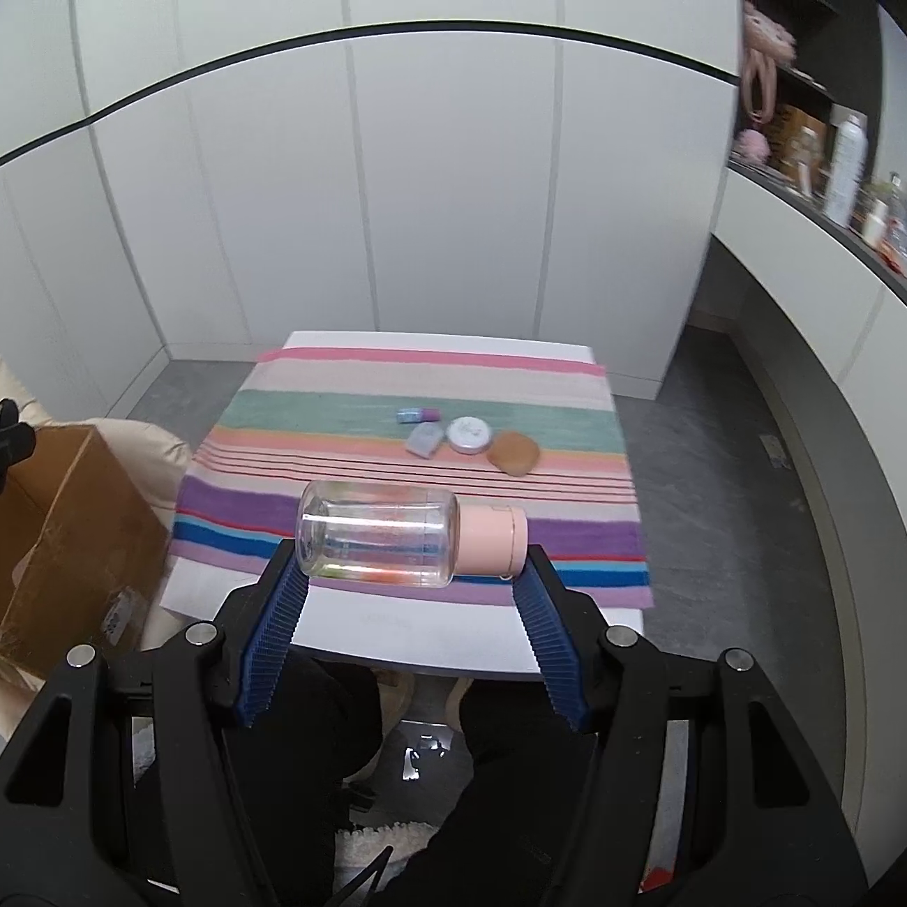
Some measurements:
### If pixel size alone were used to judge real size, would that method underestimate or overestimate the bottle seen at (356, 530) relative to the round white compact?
overestimate

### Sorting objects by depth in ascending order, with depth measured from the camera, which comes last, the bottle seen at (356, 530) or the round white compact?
the round white compact

